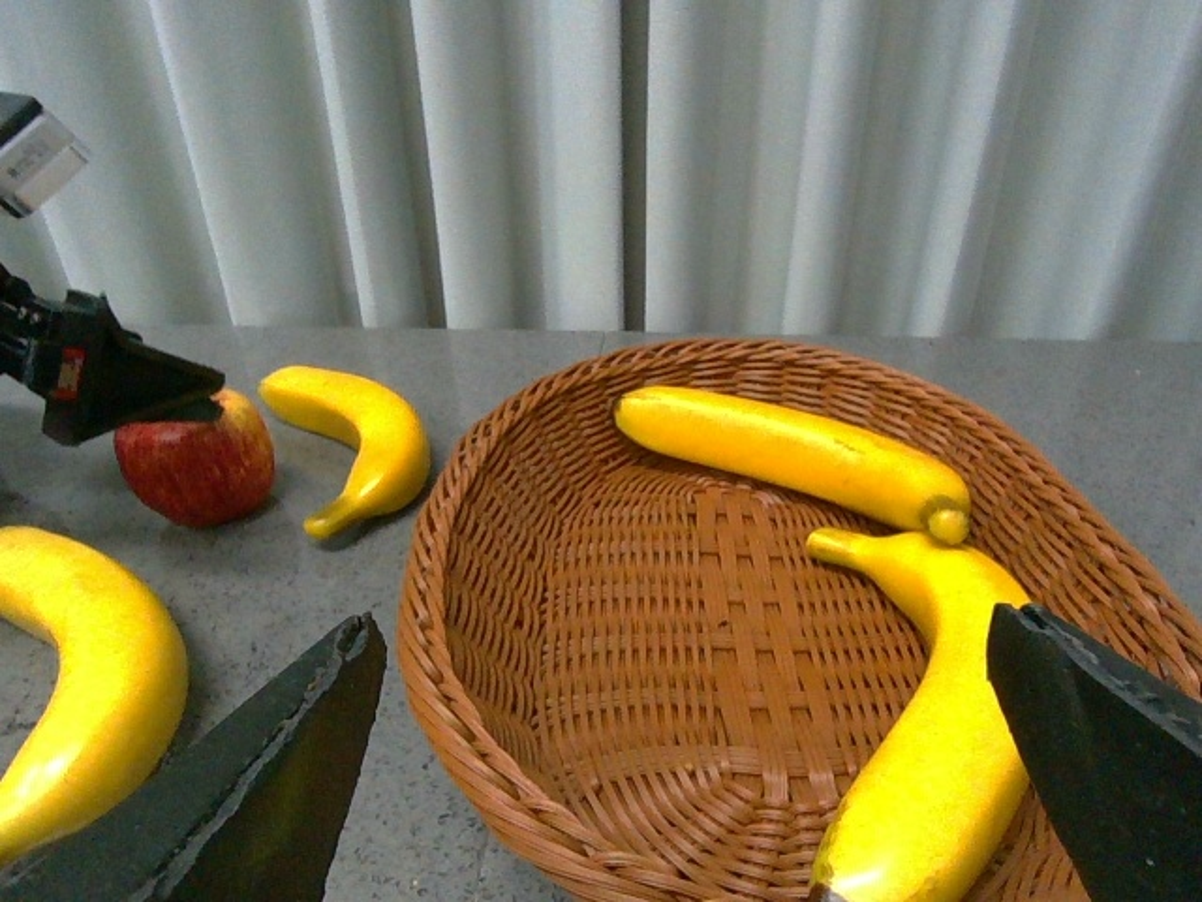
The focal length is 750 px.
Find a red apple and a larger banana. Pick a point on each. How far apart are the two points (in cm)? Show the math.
Red apple: pixel (207, 474), depth ≈ 36.5 cm
Larger banana: pixel (829, 459), depth ≈ 35.9 cm
Gap across the image ≈ 30.3 cm
Depth gap = 36.5 - 35.9 = 0.6 cm
Total distance = √(gap across the image² + depth gap²) = √(30.3² + 0.6²) = 30.3 cm
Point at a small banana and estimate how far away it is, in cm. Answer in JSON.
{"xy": [348, 408], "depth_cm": 44.5}
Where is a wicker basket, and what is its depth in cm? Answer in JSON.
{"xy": [658, 694], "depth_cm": 27.9}
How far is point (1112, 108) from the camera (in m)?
0.547
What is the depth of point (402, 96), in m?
0.590
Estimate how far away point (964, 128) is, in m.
0.551
